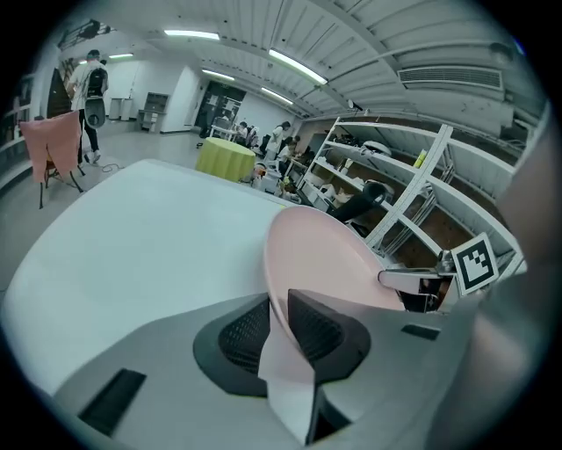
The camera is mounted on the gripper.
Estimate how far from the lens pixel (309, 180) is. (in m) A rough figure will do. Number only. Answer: 2.5
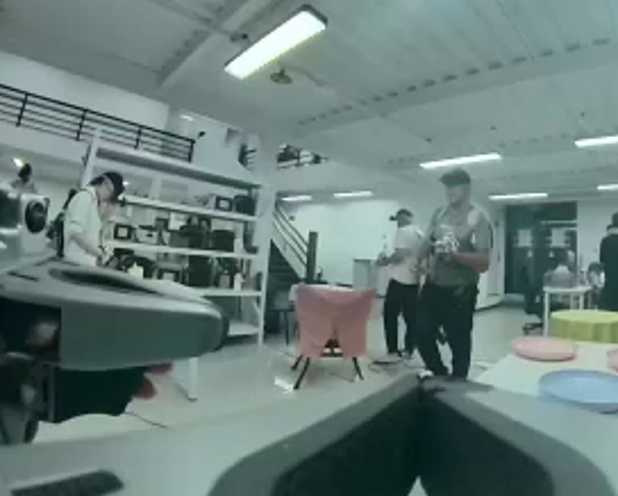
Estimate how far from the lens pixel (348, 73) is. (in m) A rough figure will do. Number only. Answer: 3.3
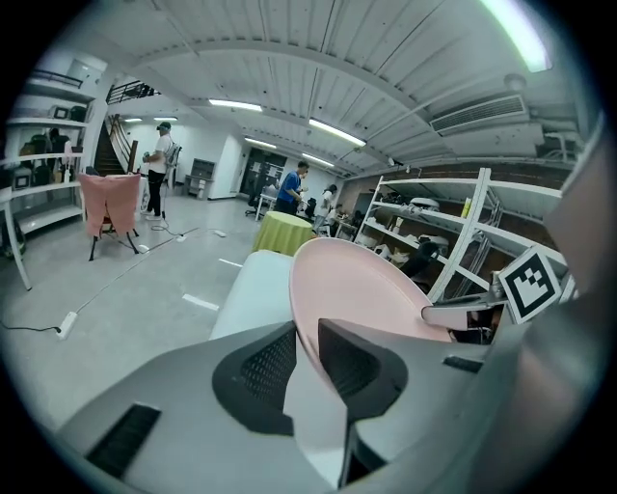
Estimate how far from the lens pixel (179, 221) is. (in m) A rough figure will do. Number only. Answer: 2.2
